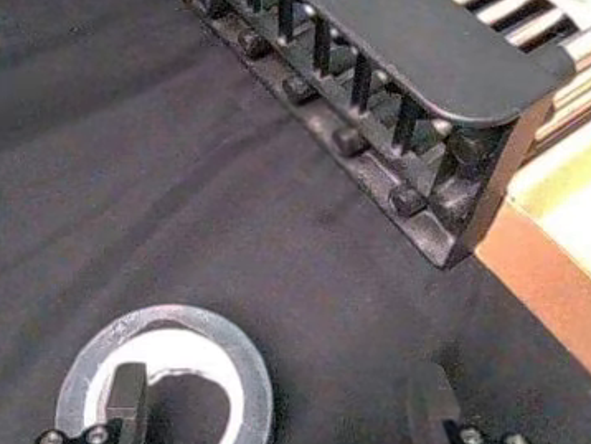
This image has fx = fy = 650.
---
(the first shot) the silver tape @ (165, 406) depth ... 201 mm
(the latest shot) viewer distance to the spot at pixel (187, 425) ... 198 mm
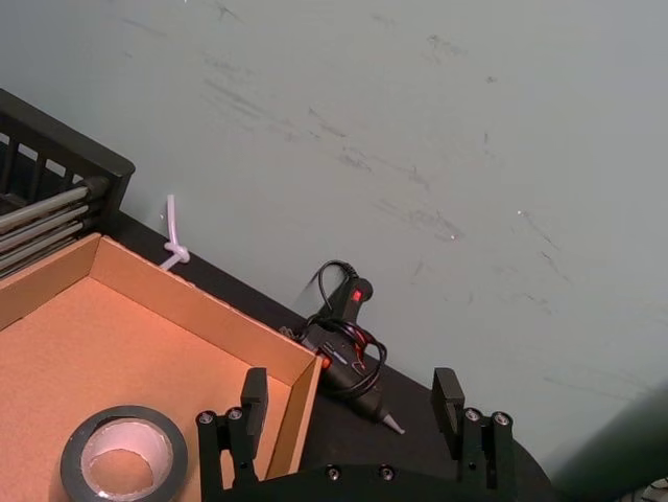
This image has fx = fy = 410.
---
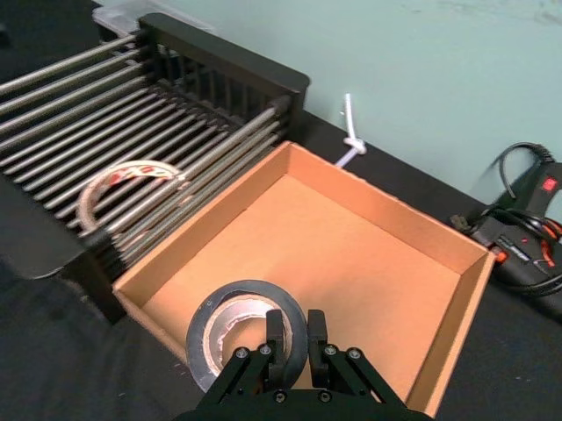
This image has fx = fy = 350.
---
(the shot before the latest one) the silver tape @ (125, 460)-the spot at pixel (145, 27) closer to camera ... The silver tape @ (125, 460)
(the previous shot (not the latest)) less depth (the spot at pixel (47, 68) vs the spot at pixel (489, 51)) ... The spot at pixel (489, 51)
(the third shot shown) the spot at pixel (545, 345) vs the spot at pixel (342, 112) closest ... The spot at pixel (545, 345)
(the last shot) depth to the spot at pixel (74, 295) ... 258 mm
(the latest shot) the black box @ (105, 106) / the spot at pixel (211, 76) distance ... 131 mm
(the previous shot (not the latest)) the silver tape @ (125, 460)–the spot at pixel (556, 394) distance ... 423 mm
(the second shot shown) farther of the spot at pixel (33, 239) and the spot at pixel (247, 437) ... The spot at pixel (33, 239)
